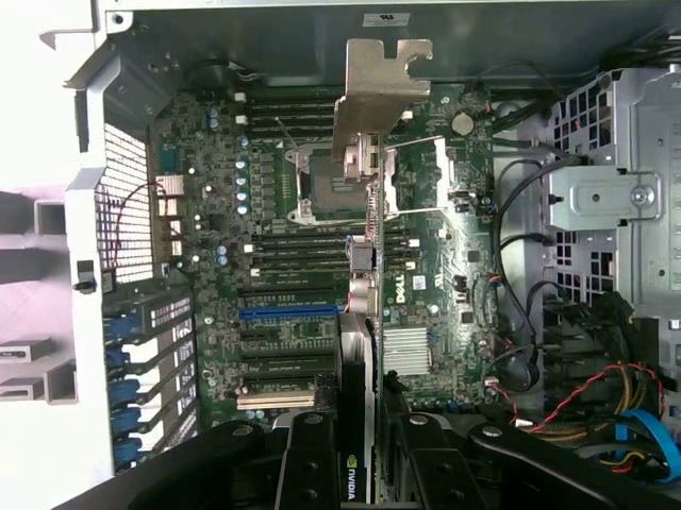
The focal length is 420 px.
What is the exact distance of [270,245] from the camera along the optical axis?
38.7 cm

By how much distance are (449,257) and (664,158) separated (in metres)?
0.18

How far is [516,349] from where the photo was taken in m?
0.39

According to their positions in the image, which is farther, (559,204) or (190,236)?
(190,236)

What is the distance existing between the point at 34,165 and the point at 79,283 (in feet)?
0.81

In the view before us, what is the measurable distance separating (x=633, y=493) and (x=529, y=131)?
0.40 metres

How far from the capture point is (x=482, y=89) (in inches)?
15.37

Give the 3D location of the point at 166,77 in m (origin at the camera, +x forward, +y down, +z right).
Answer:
(0.322, -0.142, -0.134)

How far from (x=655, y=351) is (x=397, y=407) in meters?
0.31

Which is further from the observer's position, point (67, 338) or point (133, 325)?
point (67, 338)

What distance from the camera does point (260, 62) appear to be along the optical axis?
33.7 centimetres

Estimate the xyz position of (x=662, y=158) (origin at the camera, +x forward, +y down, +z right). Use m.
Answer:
(0.319, -0.078, 0.249)

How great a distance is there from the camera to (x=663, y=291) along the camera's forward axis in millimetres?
321

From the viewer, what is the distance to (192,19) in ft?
0.82

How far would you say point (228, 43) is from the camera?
29.5cm

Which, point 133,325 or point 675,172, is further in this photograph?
point 675,172

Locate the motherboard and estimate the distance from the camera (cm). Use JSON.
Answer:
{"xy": [266, 267], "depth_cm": 38.8}

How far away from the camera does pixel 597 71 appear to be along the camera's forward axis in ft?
1.24
